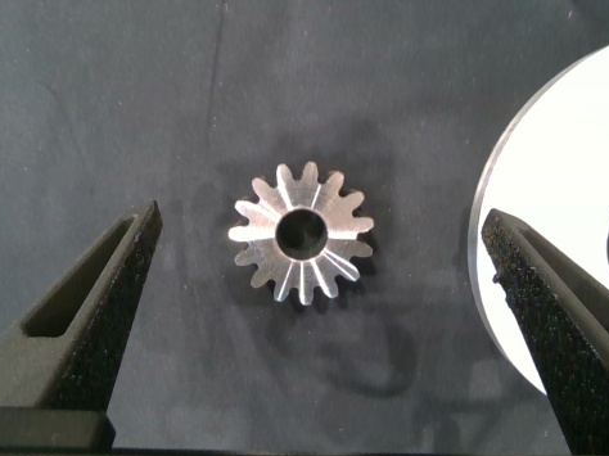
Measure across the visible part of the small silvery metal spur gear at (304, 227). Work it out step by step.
Real span ≈ 3.7 cm
Edges: (274, 280), (336, 172)
Apparent span = √((336 - 274)² + (280 - 172)²) = 125 px
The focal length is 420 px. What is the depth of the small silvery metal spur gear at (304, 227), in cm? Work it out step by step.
Depth = focal length × real span / apparent span = 420 × 3.7 / 125 = 12.4 cm
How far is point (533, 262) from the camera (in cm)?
9.7
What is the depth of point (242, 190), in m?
0.14
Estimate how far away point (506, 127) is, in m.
0.14
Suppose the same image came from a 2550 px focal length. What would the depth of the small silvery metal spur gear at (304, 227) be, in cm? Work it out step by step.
Depth = focal length × real span / apparent span = 2550 × 3.7 / 125 = 75.5 cm
